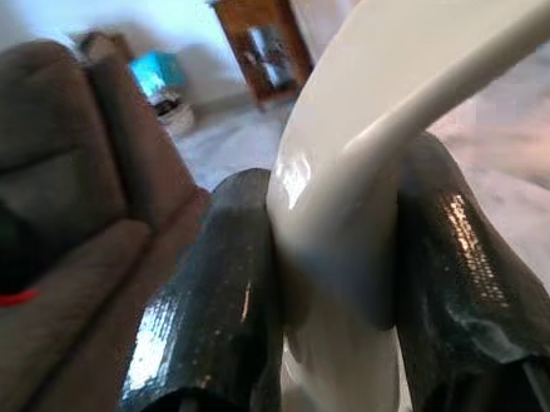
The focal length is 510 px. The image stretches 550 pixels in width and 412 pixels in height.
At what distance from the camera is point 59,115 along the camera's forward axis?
2.937 ft

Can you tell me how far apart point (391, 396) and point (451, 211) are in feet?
0.159

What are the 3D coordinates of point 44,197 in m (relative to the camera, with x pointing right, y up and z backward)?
(-0.415, 0.017, -0.934)

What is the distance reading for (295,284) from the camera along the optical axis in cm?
7.5

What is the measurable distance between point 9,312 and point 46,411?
0.568 ft

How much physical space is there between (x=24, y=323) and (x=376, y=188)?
0.913 metres

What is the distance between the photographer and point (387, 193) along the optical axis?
2.56 inches

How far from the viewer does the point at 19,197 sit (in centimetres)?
94.0

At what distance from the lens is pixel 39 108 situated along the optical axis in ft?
2.892

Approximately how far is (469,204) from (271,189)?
29mm

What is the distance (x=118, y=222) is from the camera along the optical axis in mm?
993

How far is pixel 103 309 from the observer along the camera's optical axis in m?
0.900

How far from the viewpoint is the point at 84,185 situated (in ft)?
3.084

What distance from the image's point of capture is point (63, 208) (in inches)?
37.01

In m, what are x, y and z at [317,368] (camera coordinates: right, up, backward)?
(0.008, -0.028, -0.090)

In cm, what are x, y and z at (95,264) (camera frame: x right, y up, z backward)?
(-31.4, -10.2, -91.3)

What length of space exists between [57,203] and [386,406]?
36.84 inches
